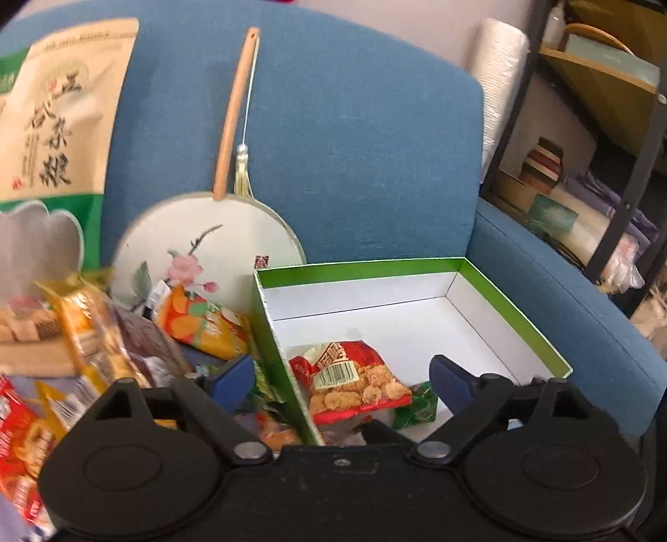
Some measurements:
Which is further off, point (164, 196) or point (422, 81)?
point (422, 81)

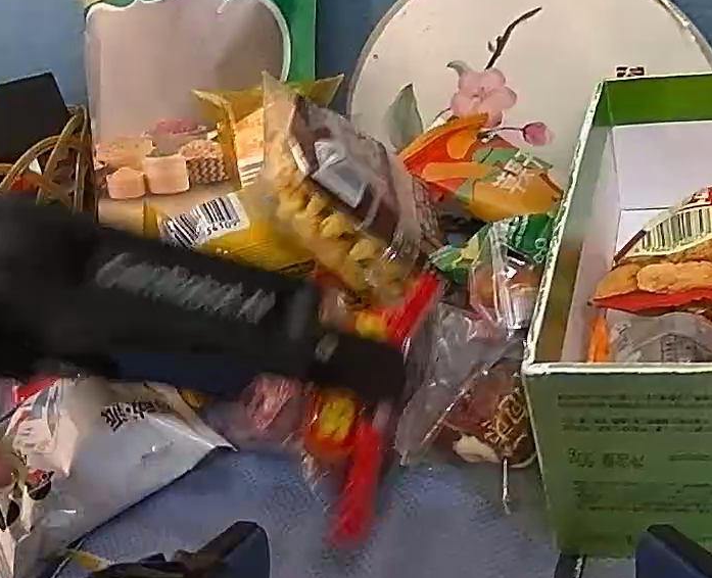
Which is further off, point (381, 394) or point (467, 126)?
point (467, 126)

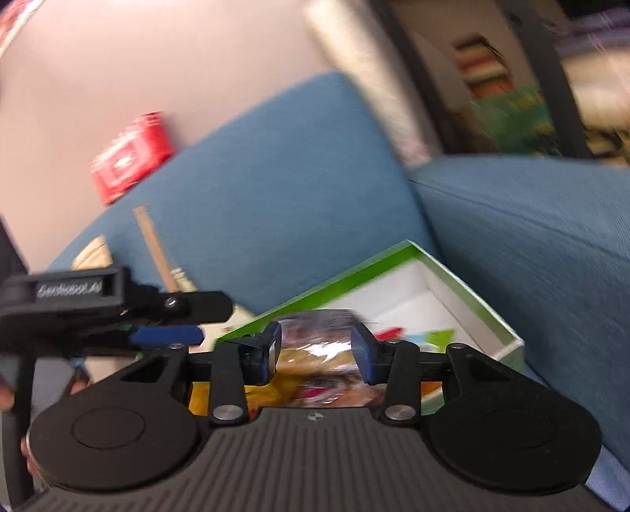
Which is further off, point (183, 78) or point (547, 107)?
point (183, 78)

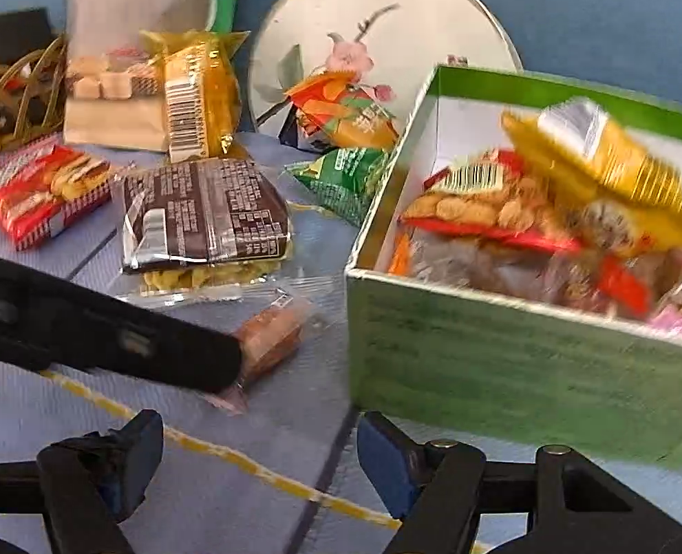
Which is further off, point (161, 19) or point (45, 228)?
point (161, 19)

